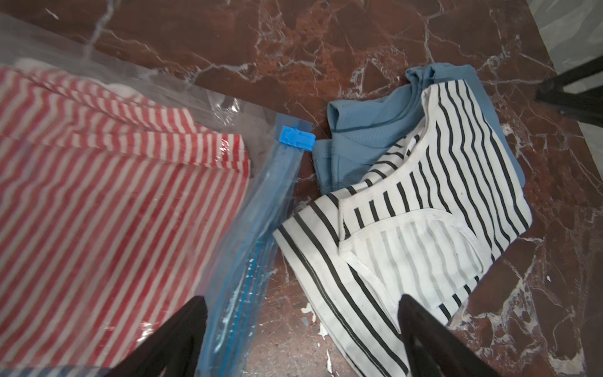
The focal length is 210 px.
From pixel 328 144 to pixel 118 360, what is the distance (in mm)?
232

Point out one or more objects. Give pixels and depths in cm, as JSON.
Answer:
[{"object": "blue garment", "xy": [356, 130], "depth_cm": 22.5}]

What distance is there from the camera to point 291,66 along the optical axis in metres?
0.248

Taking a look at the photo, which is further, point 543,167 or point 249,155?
point 543,167

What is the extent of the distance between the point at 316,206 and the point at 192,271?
0.116 meters

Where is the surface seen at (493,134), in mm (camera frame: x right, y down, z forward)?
(245, -62, 267)

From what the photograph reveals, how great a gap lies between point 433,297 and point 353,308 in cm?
8.6

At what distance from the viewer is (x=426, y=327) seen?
73 millimetres

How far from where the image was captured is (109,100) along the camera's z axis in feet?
0.550

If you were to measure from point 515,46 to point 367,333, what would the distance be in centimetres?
49.6

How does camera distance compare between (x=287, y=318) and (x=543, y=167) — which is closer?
(x=287, y=318)

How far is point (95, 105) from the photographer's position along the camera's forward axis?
6.53 inches

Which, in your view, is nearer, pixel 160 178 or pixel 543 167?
pixel 160 178

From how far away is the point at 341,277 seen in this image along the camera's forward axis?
0.196 metres

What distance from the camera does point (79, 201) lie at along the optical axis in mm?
157

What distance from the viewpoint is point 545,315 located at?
0.267 m

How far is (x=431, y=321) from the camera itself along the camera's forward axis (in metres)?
0.075

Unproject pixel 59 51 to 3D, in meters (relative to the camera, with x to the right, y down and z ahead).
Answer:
(-0.220, -0.116, 0.192)
